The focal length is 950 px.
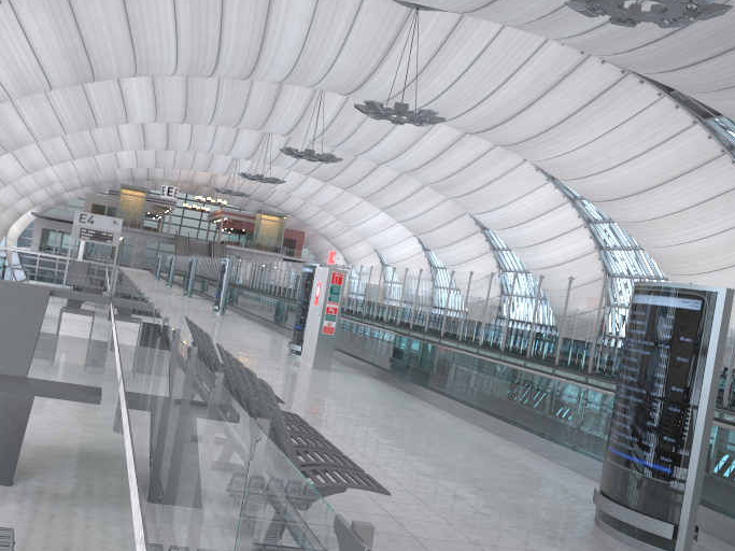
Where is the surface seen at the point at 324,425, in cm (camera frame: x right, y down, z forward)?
(-46, 159, 1009)

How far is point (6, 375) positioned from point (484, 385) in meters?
15.3

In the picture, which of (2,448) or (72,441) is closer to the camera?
(2,448)

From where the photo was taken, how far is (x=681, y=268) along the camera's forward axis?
5479 cm

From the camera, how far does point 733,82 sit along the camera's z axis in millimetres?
34521

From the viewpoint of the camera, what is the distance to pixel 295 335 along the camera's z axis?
61.4ft

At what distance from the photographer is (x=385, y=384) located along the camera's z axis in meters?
16.2

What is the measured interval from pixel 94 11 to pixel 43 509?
82.3 feet

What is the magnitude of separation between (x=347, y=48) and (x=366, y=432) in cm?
3698

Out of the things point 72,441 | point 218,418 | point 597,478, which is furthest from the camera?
point 72,441

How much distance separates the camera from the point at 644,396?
6.95 m

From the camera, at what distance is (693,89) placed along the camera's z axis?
121 ft

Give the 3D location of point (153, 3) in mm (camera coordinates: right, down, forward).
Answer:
(-9290, -11793, 40927)

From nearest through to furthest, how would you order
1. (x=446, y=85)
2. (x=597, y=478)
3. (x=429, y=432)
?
(x=597, y=478)
(x=429, y=432)
(x=446, y=85)

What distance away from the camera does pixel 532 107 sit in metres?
47.9

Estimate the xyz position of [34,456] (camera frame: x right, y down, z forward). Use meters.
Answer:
(-9.96, 5.44, 27.99)

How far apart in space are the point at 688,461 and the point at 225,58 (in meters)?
41.9

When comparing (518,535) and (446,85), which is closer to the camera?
(518,535)

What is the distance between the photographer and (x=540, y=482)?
892cm

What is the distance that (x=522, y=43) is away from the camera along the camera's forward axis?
4400cm

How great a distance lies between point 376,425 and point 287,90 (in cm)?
5245

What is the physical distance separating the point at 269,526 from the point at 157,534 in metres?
2.46

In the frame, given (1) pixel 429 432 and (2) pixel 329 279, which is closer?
(1) pixel 429 432
